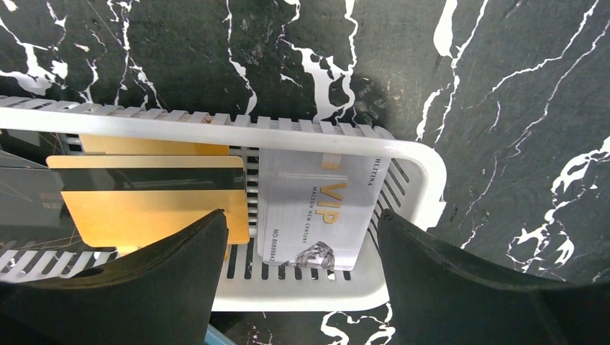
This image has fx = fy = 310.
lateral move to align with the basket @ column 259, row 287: 0.024 meters left
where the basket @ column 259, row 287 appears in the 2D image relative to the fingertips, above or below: below
